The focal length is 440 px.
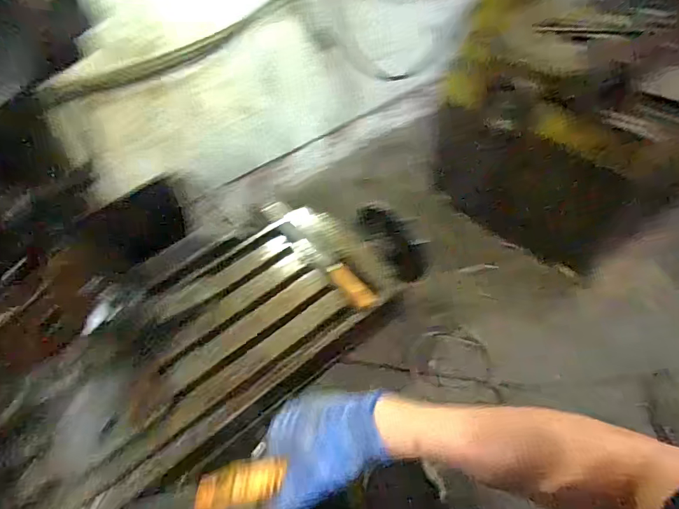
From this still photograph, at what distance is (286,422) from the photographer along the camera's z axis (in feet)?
1.249

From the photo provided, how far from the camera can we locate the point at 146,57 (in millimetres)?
1433

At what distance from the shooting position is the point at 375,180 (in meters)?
2.062

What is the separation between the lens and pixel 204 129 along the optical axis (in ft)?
5.680

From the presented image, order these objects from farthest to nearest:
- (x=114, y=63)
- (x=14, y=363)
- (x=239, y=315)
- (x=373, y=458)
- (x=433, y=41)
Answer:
(x=433, y=41) → (x=114, y=63) → (x=239, y=315) → (x=14, y=363) → (x=373, y=458)

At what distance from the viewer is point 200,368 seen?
0.559 m

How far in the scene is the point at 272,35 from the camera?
1.687 meters

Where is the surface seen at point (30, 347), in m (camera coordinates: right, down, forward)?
(-0.354, 0.107, 0.485)

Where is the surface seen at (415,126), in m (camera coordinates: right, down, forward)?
(0.347, -0.592, 2.040)

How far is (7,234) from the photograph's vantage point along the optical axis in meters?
0.500

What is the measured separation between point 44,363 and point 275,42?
1.557 m

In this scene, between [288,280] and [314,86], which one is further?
[314,86]

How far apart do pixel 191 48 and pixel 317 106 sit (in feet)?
1.906

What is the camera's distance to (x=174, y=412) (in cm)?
52.4

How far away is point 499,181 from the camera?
51.61 inches

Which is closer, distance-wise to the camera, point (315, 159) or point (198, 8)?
point (198, 8)

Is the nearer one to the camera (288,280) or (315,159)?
(288,280)

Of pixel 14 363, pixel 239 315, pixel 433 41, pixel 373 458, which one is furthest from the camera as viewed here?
pixel 433 41

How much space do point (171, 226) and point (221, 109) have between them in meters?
1.177

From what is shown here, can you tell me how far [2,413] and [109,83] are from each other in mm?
1232

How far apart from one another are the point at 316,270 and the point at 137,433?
0.309m

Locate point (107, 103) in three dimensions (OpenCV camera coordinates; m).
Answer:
(-0.774, -0.503, 1.424)

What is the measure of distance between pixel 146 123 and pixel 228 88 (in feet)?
1.156
